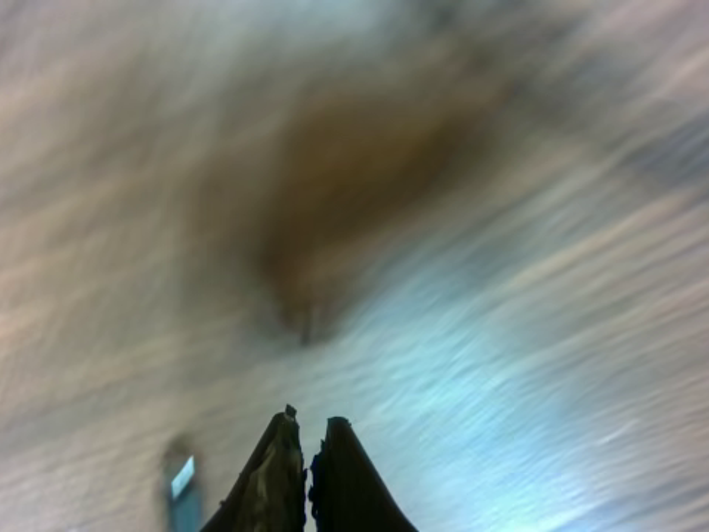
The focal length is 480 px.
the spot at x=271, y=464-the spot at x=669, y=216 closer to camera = the spot at x=271, y=464
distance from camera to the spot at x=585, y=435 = 5.0in
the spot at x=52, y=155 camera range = 3.9in
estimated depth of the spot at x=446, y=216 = 4.1in
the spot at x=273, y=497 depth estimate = 2.4in
